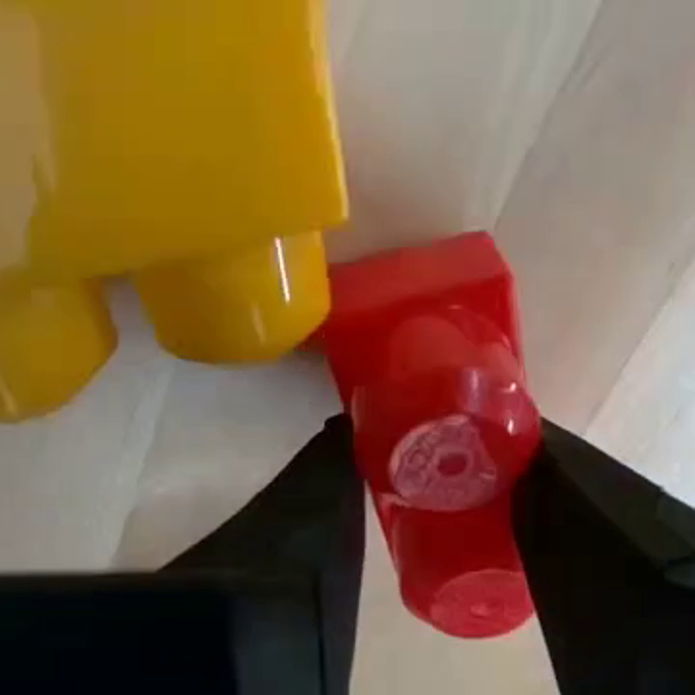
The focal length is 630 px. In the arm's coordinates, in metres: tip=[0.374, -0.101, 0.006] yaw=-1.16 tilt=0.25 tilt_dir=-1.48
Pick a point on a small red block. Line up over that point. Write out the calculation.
Small red block: pixel (439, 454)
Going straight down, the gripper lands at: (429, 455)
Error right in the picture ≈ -0.007 m
Error up in the picture ≈ 0.015 m
Picture right, in the arm's axes = (cos(yaw), sin(yaw)) = (cos(-1.16), sin(-1.16)) = (0.399, -0.917)
Picture up, in the arm's axes = (-sin(yaw), cos(yaw)) = (0.917, 0.399)
Move = error right × picture right + error up × picture up = -0.007 × (0.399, -0.917) + 0.015 × (0.917, 0.399) = (0.011, 0.012) m
Target = tip + move = (0.374, -0.101) + (0.011, 0.012) = (0.385, -0.089) m
Distance to move = √(0.011² + 0.012²) = 0.016 m
Lined up before the move (within 0.02 m)? 0.016 < 0.02, so yes
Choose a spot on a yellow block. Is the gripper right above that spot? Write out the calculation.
Yellow block: pixel (45, 155)
Going straight down, the gripper lands at: (429, 455)
Error right in the picture ≈ -0.046 m
Error up in the picture ≈ 0.055 m
Picture right, in the arm's axes = (cos(yaw), sin(yaw)) = (cos(-1.16), sin(-1.16)) = (0.399, -0.917)
Picture up, in the arm's axes = (-sin(yaw), cos(yaw)) = (0.917, 0.399)
Move = error right × picture right + error up × picture up = -0.046 × (0.399, -0.917) + 0.055 × (0.917, 0.399) = (0.032, 0.064) m
Target = tip + move = (0.374, -0.101) + (0.032, 0.064) = (0.406, -0.037) m
Distance to move = √(0.032² + 0.064²) = 0.072 m
Lined up (within 0.02 m)? 0.072 ≥ 0.02, so no
